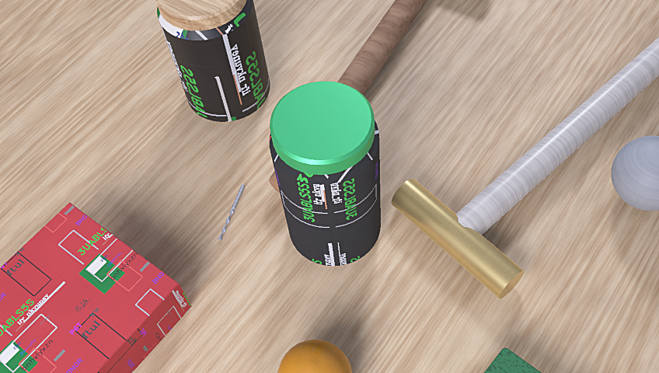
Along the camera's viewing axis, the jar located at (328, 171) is 45.4 cm out.
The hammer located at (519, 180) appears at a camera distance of 56.5 cm.
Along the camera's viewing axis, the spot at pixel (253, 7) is 57.7 cm out.
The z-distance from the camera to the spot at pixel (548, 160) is 57.4 cm.
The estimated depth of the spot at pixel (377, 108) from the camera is 64.3 cm.
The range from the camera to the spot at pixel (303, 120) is 46.4 cm.
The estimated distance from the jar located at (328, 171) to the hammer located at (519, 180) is 18.4 cm.
